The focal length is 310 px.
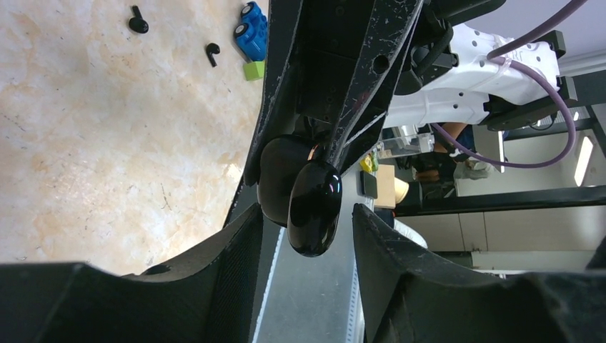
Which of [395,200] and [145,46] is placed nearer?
[145,46]

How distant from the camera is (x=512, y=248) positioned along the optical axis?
4.001 m

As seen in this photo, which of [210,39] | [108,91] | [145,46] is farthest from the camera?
[210,39]

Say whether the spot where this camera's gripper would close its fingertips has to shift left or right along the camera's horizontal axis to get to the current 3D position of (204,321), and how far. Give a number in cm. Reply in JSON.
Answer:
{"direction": "left", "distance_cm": 2.1}

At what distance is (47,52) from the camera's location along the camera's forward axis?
0.845 ft

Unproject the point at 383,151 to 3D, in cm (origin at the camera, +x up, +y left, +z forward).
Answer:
(7.1, -27.2, 111.5)

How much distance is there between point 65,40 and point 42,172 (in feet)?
0.393

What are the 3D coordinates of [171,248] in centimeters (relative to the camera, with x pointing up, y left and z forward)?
(-8.5, 15.1, 34.2)

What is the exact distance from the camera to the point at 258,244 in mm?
132

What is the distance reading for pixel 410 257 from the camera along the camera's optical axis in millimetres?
83

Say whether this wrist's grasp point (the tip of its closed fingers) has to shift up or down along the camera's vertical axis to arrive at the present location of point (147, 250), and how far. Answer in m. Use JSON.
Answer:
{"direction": "down", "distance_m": 0.062}

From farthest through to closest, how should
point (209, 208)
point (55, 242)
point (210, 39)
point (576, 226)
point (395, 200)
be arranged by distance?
point (576, 226) → point (395, 200) → point (210, 39) → point (209, 208) → point (55, 242)

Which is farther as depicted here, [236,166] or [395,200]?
[395,200]

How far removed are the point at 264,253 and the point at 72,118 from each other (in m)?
0.306

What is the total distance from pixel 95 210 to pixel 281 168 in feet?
0.721

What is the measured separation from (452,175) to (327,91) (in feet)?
16.746

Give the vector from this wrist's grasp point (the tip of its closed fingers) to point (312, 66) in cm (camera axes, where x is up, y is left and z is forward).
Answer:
(8.5, -0.3, 4.2)

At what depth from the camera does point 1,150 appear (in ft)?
0.738

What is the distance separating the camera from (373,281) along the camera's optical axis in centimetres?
10.1

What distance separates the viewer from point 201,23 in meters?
0.426

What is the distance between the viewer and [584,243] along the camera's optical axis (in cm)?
371.6

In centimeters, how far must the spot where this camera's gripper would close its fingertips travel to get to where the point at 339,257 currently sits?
61.3

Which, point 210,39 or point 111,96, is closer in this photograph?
point 111,96

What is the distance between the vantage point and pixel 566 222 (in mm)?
3775

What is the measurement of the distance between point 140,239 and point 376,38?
0.957ft

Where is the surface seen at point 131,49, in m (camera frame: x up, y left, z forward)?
(0.130, 0.188, 0.327)

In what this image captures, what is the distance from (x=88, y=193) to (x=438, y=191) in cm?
477.7
